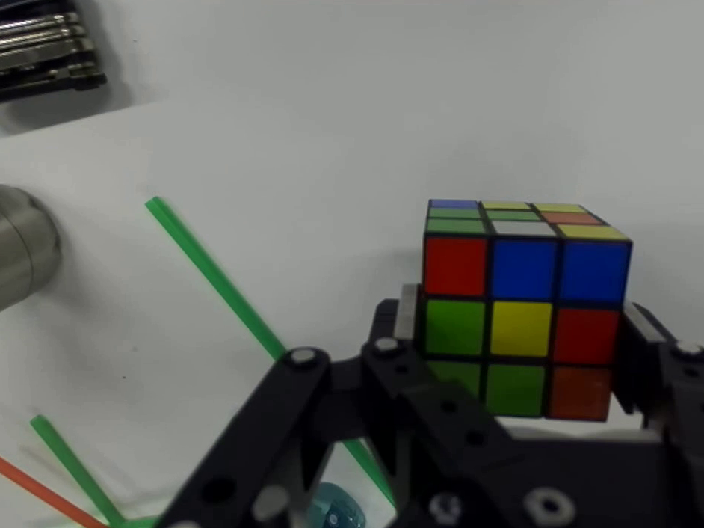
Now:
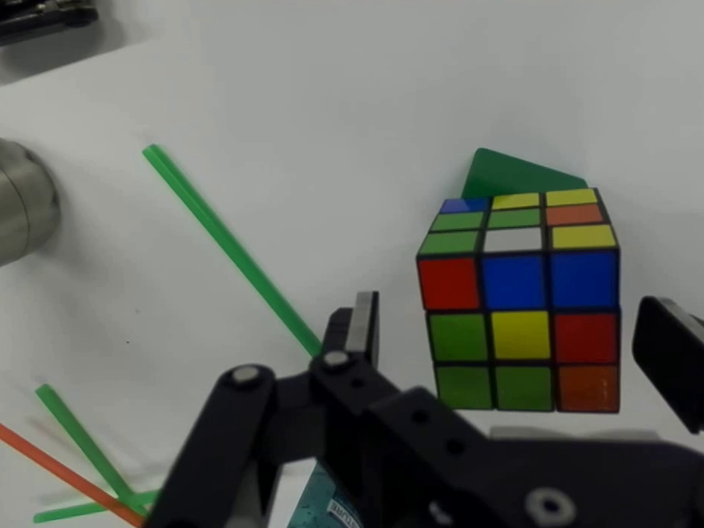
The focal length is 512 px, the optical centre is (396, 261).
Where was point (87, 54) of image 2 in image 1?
[94, 112]
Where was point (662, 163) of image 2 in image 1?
[632, 230]
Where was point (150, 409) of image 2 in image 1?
[144, 440]
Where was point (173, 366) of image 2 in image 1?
[168, 401]
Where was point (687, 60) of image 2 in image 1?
[654, 141]
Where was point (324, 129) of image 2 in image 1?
[320, 188]
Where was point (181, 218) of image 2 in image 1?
[181, 263]
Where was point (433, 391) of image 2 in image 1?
hidden
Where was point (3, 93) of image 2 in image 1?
[9, 144]
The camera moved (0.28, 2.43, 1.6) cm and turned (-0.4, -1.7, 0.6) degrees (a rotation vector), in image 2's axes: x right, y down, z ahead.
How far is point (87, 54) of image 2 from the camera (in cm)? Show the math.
In image 1: (94, 112)
Lens distortion: small
Without the rotation = (94, 112) rotated by (0.4, 1.7, -0.6) degrees = (112, 114)
Parallax in y = 114 - 54 = 60 px
Pixels from centre = 114 - 261 = -147 px
Depth = (focal length × move down - pixels from centre × move ahead) / parallax = (512 × 2.43 - (-147) × 1.6) / 60 = (1244.16 - (-235.2)) / 60 = 1479.36 / 60 = 24.7 cm
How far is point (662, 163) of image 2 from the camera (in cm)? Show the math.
In image 1: (632, 230)
Lens distortion: small
Without the rotation = (632, 230) rotated by (0.4, 1.7, -0.6) degrees = (650, 223)
Parallax in y = 223 - 163 = 60 px
Pixels from centre = 223 - 261 = -38 px
Depth = (focal length × move down - pixels from centre × move ahead) / parallax = (512 × 2.43 - (-38) × 1.6) / 60 = (1244.16 - (-60.8)) / 60 = 1304.96 / 60 = 21.7 cm
